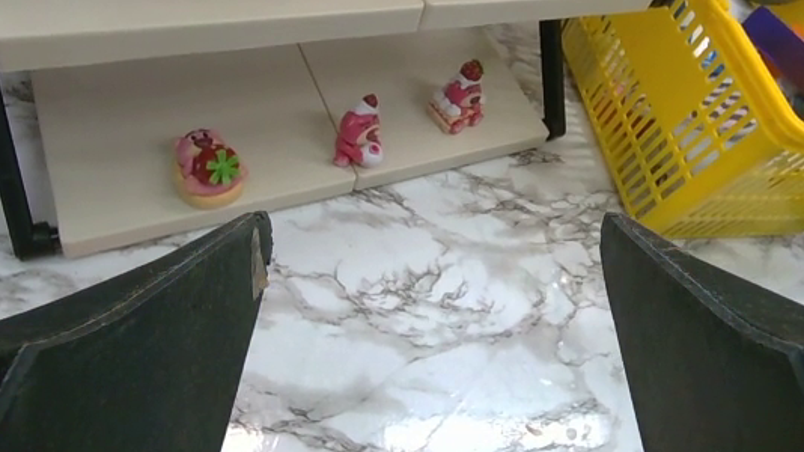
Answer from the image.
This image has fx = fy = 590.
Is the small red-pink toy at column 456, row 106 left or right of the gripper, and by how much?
The arm's lateral step to align the jaws with the small red-pink toy at column 456, row 106 is 5 mm right.

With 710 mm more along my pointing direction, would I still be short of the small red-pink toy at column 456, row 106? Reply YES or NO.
NO

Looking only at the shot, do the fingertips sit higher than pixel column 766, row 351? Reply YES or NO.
YES.

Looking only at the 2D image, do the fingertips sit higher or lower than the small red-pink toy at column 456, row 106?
In the 2D image, the fingertips appear lower than the small red-pink toy at column 456, row 106.

